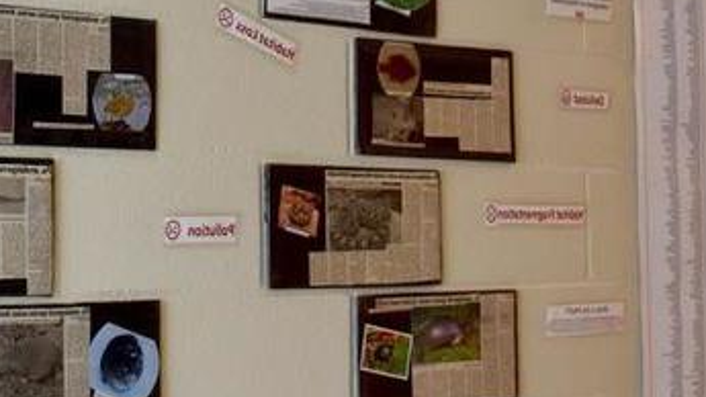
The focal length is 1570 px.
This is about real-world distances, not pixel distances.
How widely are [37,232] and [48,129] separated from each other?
0.48ft

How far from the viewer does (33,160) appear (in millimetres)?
2244

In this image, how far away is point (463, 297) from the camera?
2734mm

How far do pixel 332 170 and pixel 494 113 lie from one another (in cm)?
38

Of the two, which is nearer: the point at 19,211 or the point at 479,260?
the point at 19,211

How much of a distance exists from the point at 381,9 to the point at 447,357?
61 centimetres

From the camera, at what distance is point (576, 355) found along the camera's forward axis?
2.93 m

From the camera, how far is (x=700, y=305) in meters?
3.15

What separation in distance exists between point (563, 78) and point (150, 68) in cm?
90

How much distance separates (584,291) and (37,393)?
44.5 inches

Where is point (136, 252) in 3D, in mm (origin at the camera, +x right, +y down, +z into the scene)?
(-320, 80, 2354)

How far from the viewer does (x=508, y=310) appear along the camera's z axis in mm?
2799

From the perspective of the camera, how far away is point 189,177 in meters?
2.41

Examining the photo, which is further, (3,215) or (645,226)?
(645,226)

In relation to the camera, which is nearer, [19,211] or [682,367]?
[19,211]

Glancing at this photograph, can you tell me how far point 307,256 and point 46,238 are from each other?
460 millimetres

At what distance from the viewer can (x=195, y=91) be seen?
7.95ft

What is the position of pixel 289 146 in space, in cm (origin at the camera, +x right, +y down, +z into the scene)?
(-10, -8, 253)

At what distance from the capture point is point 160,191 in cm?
238

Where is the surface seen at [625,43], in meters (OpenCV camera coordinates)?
(0.53, -0.30, 3.04)

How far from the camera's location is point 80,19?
7.54 feet
